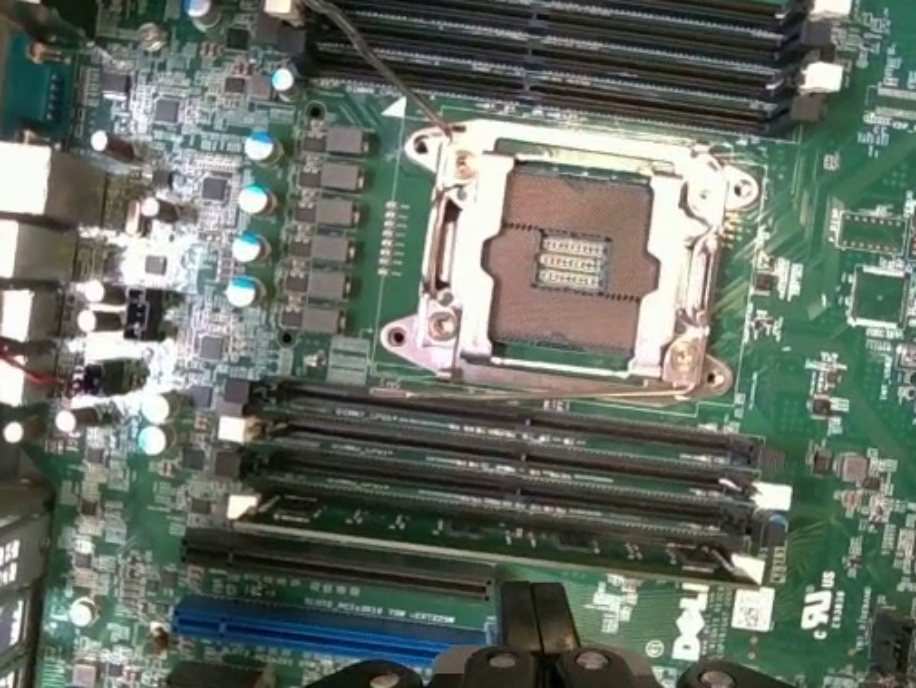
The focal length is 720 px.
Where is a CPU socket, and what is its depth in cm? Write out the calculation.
Position in the image: (574, 256)
Edge pixels: (427, 244), (715, 281)
Span in the image = √((715 - 427)² + (281 - 244)²) = 290 px
Physical span ≈ 8.3 cm
Depth = focal length × physical span / span in the image = 720 × 8.3 / 290 = 20.6 cm
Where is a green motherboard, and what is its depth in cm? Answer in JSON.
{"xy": [867, 260], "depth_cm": 21.0}
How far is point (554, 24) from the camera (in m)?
0.205
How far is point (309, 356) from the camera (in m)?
0.210
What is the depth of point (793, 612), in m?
0.212
